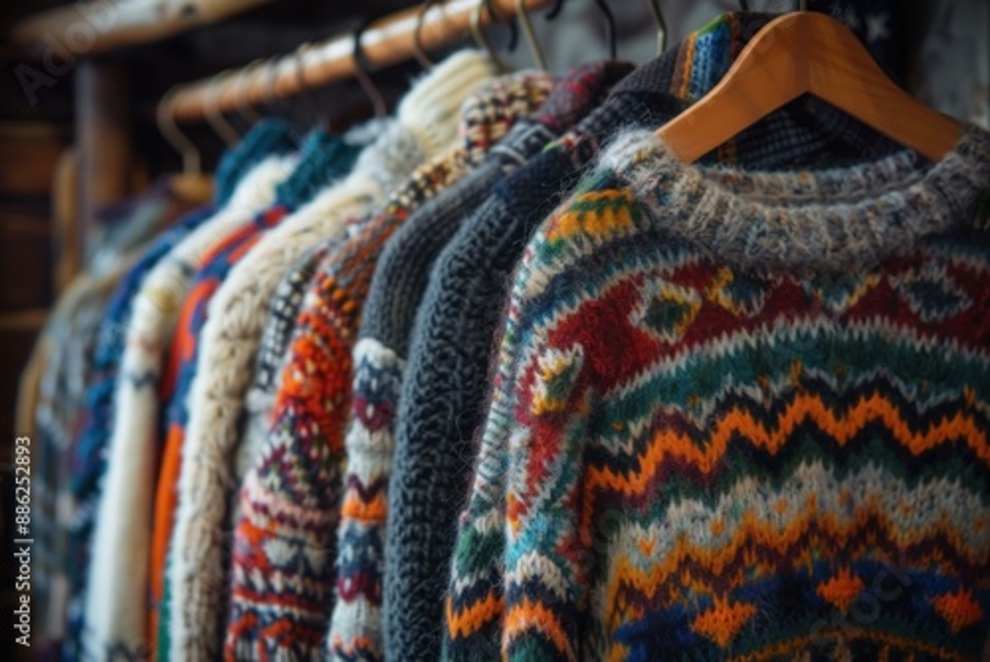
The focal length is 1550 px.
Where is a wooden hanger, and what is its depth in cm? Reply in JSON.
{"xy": [796, 76], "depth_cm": 112.1}
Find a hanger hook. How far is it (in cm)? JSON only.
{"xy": [365, 72], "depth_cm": 153.2}
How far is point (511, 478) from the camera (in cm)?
105.2
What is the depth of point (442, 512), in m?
1.10
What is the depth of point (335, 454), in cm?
120.5
